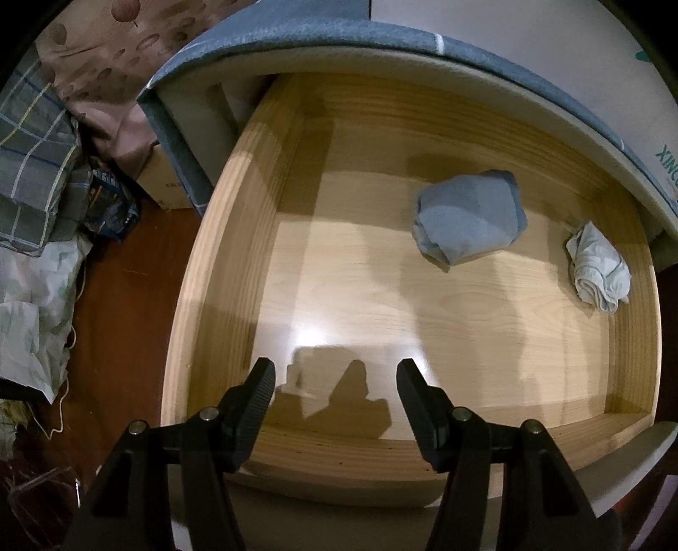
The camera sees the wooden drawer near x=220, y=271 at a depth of 4.7 inches.
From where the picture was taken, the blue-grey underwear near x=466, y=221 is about 6.0 inches away.
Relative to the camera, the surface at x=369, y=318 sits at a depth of 6.9 inches.
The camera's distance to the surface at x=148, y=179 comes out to 16.8 inches.
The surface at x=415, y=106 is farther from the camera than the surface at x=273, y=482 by 4.0 inches.
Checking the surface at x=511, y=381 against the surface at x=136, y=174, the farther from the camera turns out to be the surface at x=136, y=174.
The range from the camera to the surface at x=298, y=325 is 6.8 inches.
